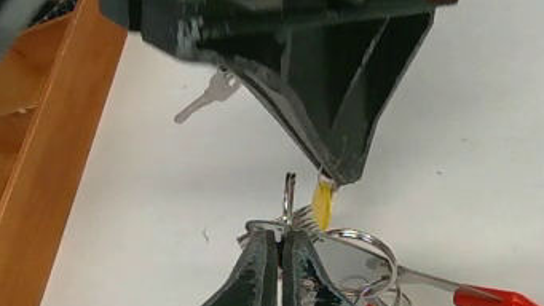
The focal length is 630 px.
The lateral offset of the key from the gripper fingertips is 4.0 centimetres to the left.
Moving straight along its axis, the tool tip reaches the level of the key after 21.7 centimetres.
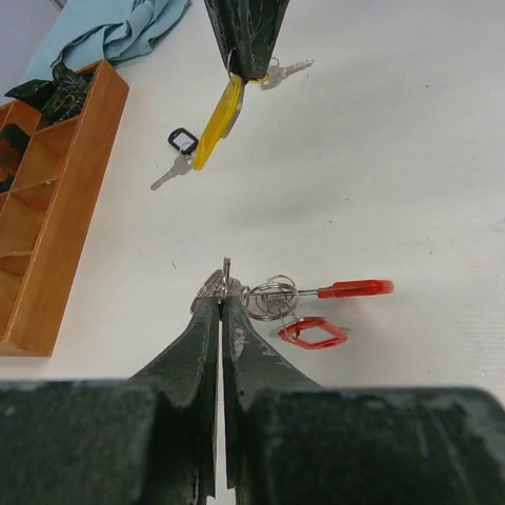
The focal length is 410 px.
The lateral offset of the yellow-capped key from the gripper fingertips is 0.3 centimetres to the right.
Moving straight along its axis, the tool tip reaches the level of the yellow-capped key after 6.3 centimetres.
